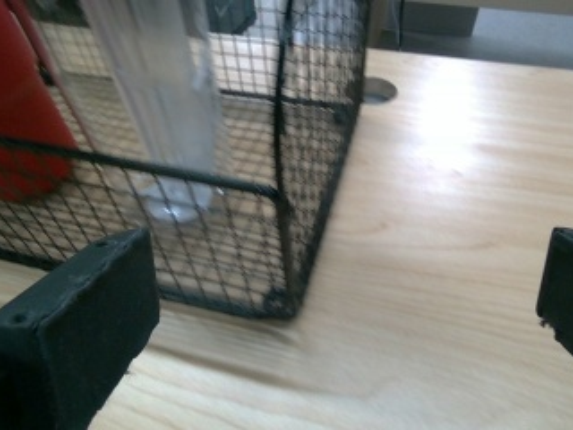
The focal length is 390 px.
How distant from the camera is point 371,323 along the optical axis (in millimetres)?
202

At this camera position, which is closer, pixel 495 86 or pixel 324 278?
pixel 324 278

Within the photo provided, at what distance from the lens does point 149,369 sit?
195 millimetres

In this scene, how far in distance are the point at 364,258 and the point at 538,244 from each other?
10.8 cm

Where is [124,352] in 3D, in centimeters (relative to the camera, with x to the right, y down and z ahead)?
(-3.0, 2.6, 7.6)

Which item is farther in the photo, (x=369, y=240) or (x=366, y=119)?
(x=366, y=119)

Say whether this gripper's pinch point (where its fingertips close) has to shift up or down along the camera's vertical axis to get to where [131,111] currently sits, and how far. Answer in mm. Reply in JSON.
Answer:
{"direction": "up", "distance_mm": 52}

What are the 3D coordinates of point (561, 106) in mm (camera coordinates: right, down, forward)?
(242, -96, 324)

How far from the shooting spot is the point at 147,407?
0.184 meters

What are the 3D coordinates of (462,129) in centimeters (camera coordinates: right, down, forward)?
(14.5, -7.0, 31.0)

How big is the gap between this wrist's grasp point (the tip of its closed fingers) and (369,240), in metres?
0.133

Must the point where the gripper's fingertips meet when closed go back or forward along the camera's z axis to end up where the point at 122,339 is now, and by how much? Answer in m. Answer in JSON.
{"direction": "back", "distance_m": 0.037}

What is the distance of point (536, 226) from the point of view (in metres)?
0.237

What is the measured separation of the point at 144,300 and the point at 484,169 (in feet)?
0.873

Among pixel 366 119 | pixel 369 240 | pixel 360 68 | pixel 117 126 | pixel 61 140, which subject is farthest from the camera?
pixel 366 119

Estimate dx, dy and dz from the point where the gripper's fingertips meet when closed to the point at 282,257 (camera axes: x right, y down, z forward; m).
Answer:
(-0.019, 0.011, 0.052)

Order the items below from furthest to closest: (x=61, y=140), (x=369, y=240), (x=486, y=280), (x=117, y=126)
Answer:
(x=61, y=140) > (x=369, y=240) > (x=486, y=280) > (x=117, y=126)

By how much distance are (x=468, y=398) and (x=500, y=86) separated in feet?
0.974

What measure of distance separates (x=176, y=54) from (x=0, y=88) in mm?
118

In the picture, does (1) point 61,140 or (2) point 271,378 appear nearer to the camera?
(2) point 271,378

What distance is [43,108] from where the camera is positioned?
250 millimetres

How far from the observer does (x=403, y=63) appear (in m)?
0.391

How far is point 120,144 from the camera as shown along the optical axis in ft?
0.612

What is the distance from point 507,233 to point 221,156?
7.14 inches

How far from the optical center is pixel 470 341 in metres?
0.191

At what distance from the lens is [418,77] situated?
369 mm

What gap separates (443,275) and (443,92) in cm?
20.6
